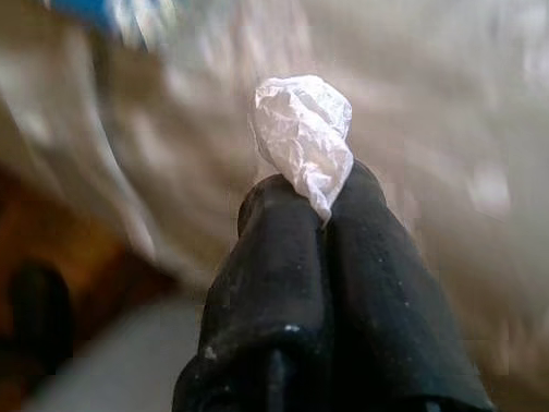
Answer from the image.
Depth estimate for pixel [4, 94], please. Use m. Return JSON.

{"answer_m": 0.275}

Depth estimate for pixel [209, 58], please. Use m. Return JSON.

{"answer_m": 0.245}

Depth estimate for pixel [33, 267], please. Use m. Return JSON.

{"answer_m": 0.869}

Depth estimate for pixel [505, 37], please. Use m. Return JSON.

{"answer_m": 0.247}

Depth estimate for pixel [302, 128], please. Use m. Return JSON.

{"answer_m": 0.079}

Depth estimate for pixel [112, 8], please. Use m. Return JSON.

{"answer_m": 0.234}

How far away does pixel [85, 292] sit from the point where this was shot (m)? Return JSON.

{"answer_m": 0.859}

what is distance between pixel [302, 128] and pixel [112, 8]
Use m. Return JSON.

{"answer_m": 0.201}

